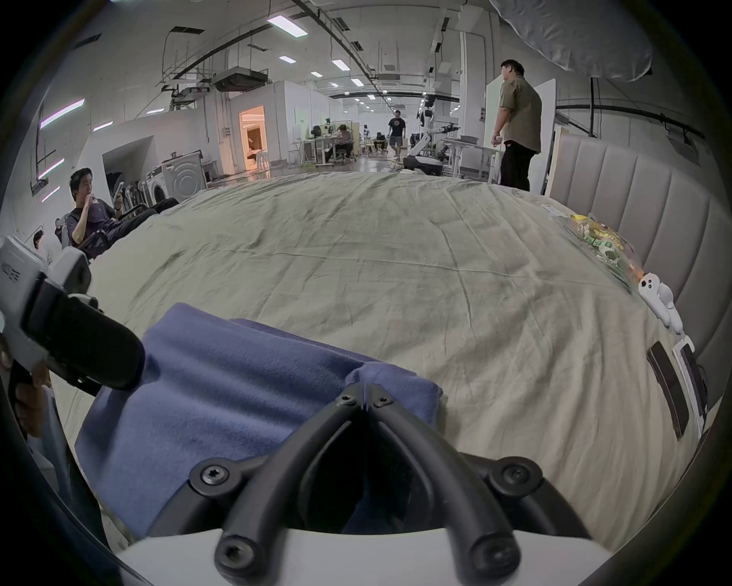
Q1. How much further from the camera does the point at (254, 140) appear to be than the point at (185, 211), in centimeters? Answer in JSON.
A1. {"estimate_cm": 455.5}

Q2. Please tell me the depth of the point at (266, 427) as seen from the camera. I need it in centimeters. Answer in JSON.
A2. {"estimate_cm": 10.5}

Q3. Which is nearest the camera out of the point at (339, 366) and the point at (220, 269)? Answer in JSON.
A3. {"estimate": "point at (339, 366)"}

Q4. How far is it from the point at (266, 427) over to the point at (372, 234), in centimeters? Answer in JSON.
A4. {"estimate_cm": 28.2}

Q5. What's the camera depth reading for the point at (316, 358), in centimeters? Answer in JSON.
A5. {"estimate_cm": 13.6}

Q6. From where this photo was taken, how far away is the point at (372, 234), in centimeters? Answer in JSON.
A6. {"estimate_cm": 31.9}

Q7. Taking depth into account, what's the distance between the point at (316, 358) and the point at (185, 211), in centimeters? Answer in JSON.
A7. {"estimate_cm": 85.7}

